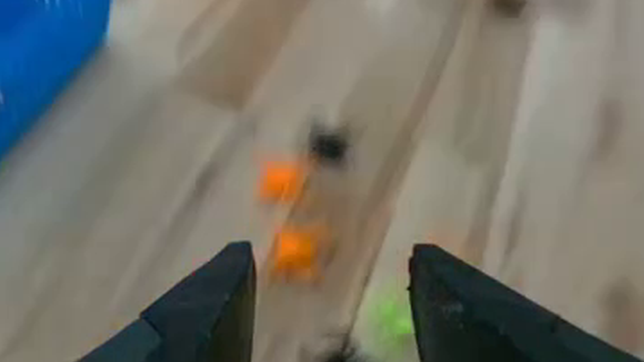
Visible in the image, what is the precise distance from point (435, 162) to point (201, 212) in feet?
0.389

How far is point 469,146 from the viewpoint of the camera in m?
0.304

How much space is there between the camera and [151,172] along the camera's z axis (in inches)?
10.16

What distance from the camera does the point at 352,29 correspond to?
339 millimetres

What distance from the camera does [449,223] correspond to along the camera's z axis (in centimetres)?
27.4

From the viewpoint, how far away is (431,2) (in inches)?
14.48

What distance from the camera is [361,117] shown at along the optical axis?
301 mm

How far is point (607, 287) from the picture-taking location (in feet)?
0.888

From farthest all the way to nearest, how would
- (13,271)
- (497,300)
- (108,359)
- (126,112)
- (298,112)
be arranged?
(298,112), (126,112), (13,271), (497,300), (108,359)

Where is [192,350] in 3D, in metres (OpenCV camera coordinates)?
(-0.015, 0.019, 0.065)

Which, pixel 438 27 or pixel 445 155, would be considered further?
pixel 438 27

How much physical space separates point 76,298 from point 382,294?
0.123 metres

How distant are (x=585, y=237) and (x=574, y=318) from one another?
45 millimetres

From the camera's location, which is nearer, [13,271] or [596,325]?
[13,271]

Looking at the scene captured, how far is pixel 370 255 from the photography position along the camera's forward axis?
256 mm

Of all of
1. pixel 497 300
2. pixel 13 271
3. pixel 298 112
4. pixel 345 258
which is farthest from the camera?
pixel 298 112

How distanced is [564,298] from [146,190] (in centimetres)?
19.0

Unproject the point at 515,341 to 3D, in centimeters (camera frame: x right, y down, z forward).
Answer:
(2.3, 1.9, 7.1)

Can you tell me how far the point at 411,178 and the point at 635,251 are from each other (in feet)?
0.367

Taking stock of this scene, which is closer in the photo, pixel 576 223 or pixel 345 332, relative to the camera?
pixel 345 332

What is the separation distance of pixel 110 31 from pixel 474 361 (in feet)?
0.919

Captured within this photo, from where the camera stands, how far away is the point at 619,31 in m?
0.388

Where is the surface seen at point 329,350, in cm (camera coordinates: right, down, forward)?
(0.2, 6.6, 22.8)
